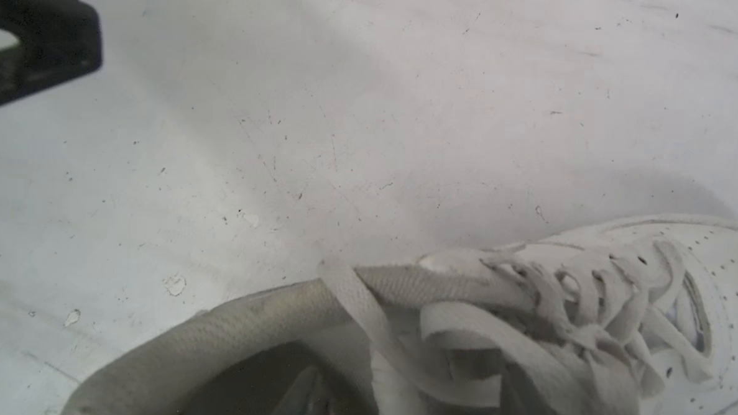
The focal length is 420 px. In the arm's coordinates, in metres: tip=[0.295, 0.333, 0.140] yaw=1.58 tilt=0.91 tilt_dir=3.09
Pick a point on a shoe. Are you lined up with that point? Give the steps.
Shoe: pixel (651, 318)
Where the gripper would land if it went straight down: (390, 378)
Offset right in the picture ≈ 0.092 m
Offset up in the picture ≈ 0.021 m
Picture right, in the arm's axes = (cos(yaw), sin(yaw)) = (cos(1.58), sin(1.58)) = (-0.009, 1.000)
Picture up, in the arm's axes = (-sin(yaw), cos(yaw)) = (-1.000, -0.009)
Move = offset right × picture right + offset up × picture up = 0.092 × (-0.009, 1.000) + 0.021 × (-1.000, -0.009) = (-0.022, 0.092) m
Target = tip + move = (0.295, 0.333) + (-0.022, 0.092) = (0.273, 0.425) m
Distance to move = √((-0.022)² + 0.092²) = 0.095 m
Lined up (within 0.02 m)? 0.095 ≥ 0.02, so no
